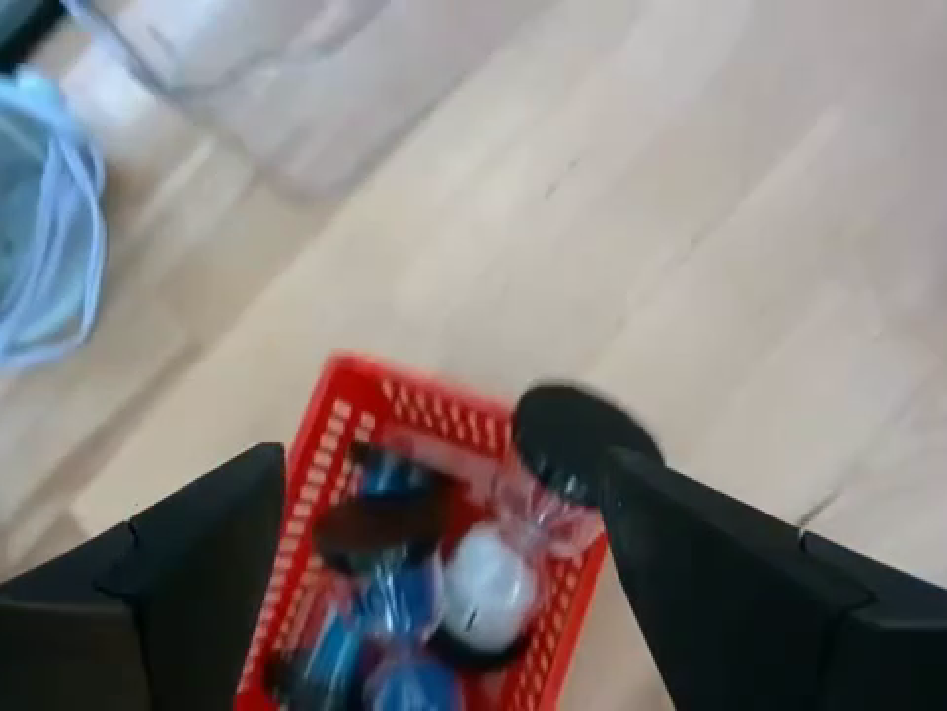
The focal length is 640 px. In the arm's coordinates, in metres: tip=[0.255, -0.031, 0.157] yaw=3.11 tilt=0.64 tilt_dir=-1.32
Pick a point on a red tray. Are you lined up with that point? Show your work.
Red tray: at (377, 403)
Going straight down, the gripper lands at: (486, 508)
Offset right in the image ≈ -0.040 m
Offset up in the image ≈ 0.041 m
Image right, in the arm's axes = (cos(yaw), sin(yaw)) = (cos(3.11), sin(3.11)) = (-1.000, 0.032)
Image up, in the arm's axes = (-sin(yaw), cos(yaw)) = (-0.032, -1.000)
Move = offset right * image right + offset up * image up = -0.040 * (-1.000, 0.032) + 0.041 * (-0.032, -1.000) = (0.039, -0.042) m
New position = tip + move = (0.255, -0.031) + (0.039, -0.042) = (0.294, -0.073) m
Length of the move = sqrt(0.039^2 + (-0.042)^2) = 0.057 m
Lined up (within 0.02 m)? 0.057 >= 0.02, so no
